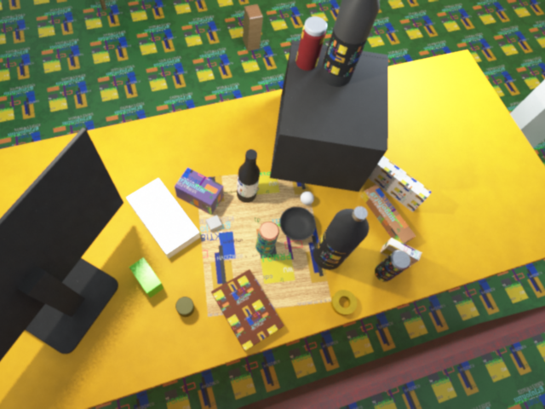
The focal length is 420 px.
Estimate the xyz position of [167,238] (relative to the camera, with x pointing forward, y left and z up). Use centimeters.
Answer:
(113.5, 28.8, -9.2)

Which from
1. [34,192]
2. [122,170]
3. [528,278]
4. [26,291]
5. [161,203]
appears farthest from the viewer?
[528,278]

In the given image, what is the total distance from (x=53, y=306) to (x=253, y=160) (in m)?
0.581

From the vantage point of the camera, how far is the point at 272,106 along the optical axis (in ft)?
4.622

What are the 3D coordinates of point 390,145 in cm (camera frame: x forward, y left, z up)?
(139.5, -38.6, 19.4)

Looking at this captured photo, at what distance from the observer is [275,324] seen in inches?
43.10

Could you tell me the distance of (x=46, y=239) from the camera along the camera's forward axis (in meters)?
0.826

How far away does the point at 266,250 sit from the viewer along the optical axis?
115.3 cm

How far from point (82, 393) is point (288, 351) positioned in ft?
3.321

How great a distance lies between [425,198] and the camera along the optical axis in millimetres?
1224

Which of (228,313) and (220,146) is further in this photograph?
(220,146)

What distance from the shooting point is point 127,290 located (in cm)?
111.0

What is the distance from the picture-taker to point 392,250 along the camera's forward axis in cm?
118.9

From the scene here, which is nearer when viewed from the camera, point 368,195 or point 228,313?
point 228,313

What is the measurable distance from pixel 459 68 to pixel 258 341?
1.215m

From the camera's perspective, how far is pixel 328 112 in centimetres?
112.3

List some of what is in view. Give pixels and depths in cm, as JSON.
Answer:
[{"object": "cylinder", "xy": [185, 307], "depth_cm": 107.0}, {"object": "box", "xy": [387, 215], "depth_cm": 124.7}, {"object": "block", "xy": [214, 223], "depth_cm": 119.1}]

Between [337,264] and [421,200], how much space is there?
1.046 ft
